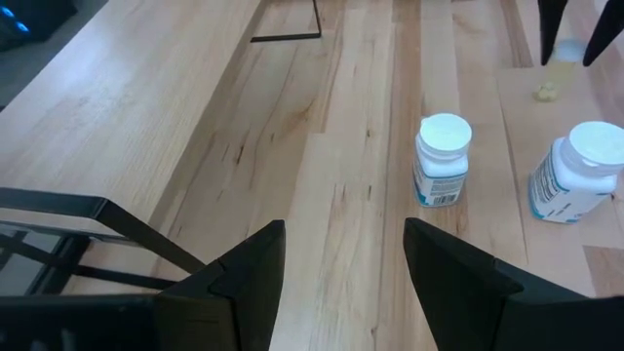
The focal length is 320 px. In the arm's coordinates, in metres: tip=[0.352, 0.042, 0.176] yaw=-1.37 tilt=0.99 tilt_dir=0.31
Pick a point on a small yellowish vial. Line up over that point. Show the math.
Small yellowish vial: pixel (568, 54)
Where the gripper would land: (367, 334)
Offset right in the image ≈ 0.218 m
Offset up in the image ≈ 0.224 m
Image right, in the arm's axes = (cos(yaw), sin(yaw)) = (cos(-1.37), sin(-1.37)) = (0.199, -0.980)
Image up, in the arm's axes = (-sin(yaw), cos(yaw)) = (0.980, 0.199)
Move = offset right × image right + offset up × image up = 0.218 × (0.199, -0.980) + 0.224 × (0.980, 0.199) = (0.263, -0.169) m
New position = tip + move = (0.352, 0.042) + (0.263, -0.169) = (0.615, -0.127) m
Length of the move = √(0.263² + (-0.169)²) = 0.313 m
Lined up before moving (within 0.02 m)? 0.313 ≥ 0.02, so no
